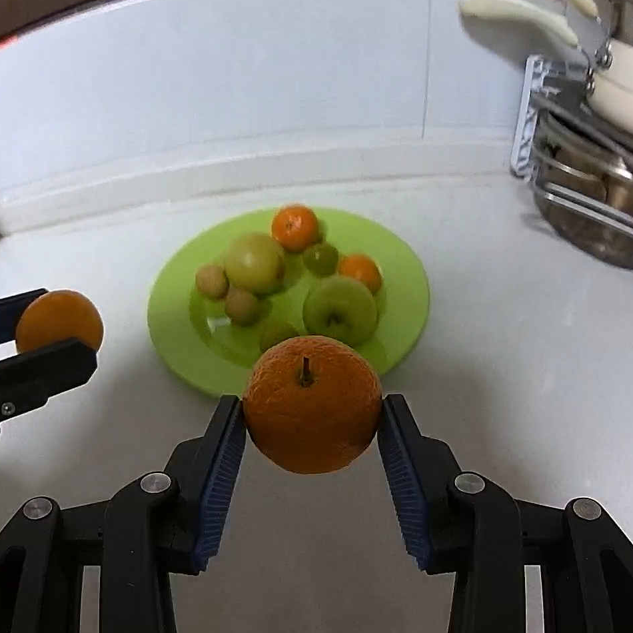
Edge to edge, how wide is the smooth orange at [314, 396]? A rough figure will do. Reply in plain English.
It measures about 4 cm.
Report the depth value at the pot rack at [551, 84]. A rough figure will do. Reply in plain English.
38 cm from the camera.
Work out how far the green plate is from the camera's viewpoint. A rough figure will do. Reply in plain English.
Depth: 28 cm.
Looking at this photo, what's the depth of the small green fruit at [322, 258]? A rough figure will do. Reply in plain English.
Close to 34 cm.
